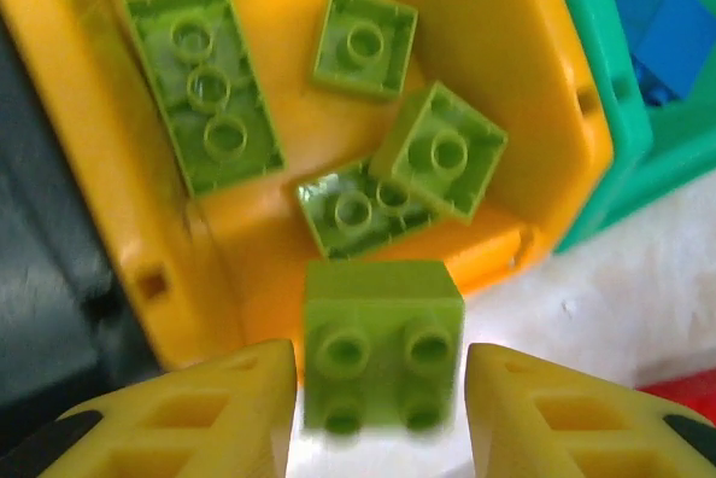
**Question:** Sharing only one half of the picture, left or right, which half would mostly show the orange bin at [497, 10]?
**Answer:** right

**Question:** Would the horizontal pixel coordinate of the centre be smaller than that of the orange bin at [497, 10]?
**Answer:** yes

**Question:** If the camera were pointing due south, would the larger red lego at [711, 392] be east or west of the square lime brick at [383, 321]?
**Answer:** west

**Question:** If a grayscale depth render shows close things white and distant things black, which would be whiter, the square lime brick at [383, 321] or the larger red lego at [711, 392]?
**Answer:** the square lime brick

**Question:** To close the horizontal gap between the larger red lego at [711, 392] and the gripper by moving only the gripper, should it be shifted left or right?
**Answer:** right

